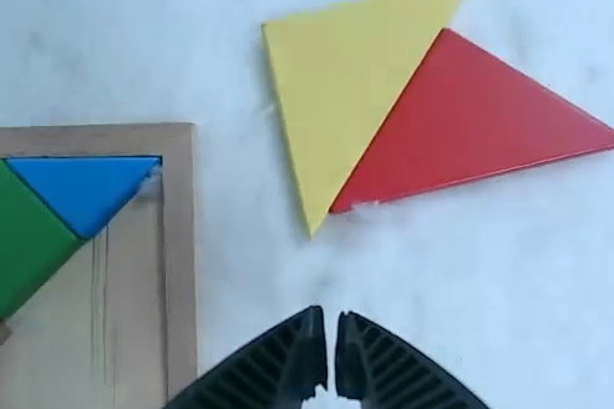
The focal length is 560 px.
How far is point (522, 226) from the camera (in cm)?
18.5
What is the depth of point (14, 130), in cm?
18.1
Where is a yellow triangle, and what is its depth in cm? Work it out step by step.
Pixel: (338, 85)
Opposite edges: (264, 25), (391, 106)
Span in pixels = √((391 − 264)² + (106 − 25)²) = 151 px
Actual span ≈ 4.9 cm
Depth = focal length × actual span / span in pixels = 560 × 4.9 / 151 = 18.2 cm
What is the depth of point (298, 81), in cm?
18.1
